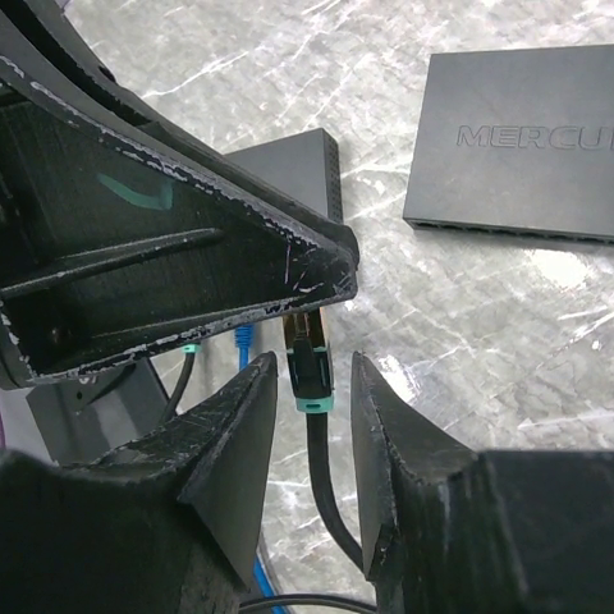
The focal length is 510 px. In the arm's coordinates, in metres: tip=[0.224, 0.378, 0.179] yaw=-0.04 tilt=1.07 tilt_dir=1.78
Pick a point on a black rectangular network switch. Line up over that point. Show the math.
Black rectangular network switch: at (599, 143)
Going straight down, the gripper lands at: (311, 366)
Error right in the image ≈ 0.091 m
Error up in the image ≈ 0.113 m
Image right, in the arm's axes = (cos(yaw), sin(yaw)) = (cos(-0.04), sin(-0.04)) = (0.999, -0.040)
Image up, in the arm's axes = (-sin(yaw), cos(yaw)) = (0.040, 0.999)
Move = error right × image right + error up × image up = 0.091 × (0.999, -0.040) + 0.113 × (0.040, 0.999) = (0.095, 0.109) m
Goal = tip + move = (0.224, 0.378) + (0.095, 0.109) = (0.319, 0.487) m
Length of the move = √(0.095² + 0.109²) = 0.145 m
Lined up already (within 0.02 m)? 0.145 ≥ 0.02, so no
